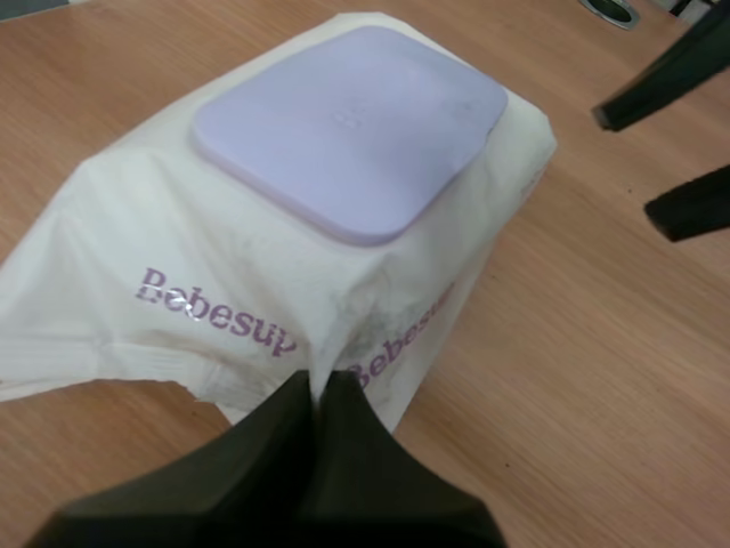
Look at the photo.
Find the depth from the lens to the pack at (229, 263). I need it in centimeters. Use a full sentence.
The camera sees the pack at (229, 263) at a depth of 11.9 centimeters.
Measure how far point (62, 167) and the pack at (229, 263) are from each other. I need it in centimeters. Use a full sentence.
The Euclidean distance from point (62, 167) to the pack at (229, 263) measures 13.4 centimeters.
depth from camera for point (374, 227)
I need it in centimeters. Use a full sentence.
Point (374, 227) lies at roughly 12.3 centimeters from the camera.
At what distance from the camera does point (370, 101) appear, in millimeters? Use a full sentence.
The distance between the lens and point (370, 101) is 150 millimeters.
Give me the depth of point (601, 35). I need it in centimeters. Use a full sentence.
The z-distance from the camera to point (601, 35) is 44.5 centimeters.
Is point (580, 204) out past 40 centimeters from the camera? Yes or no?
No
